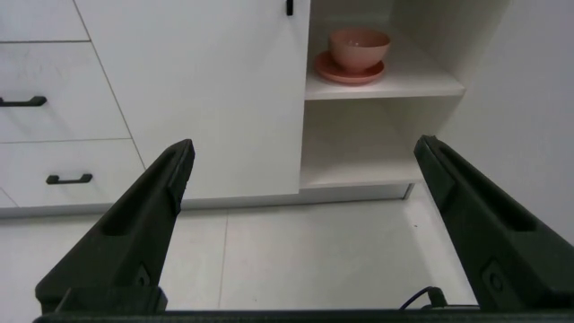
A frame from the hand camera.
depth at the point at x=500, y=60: 56.6 cm
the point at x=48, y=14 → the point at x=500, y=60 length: 80.8 cm
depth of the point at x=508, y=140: 57.0 cm
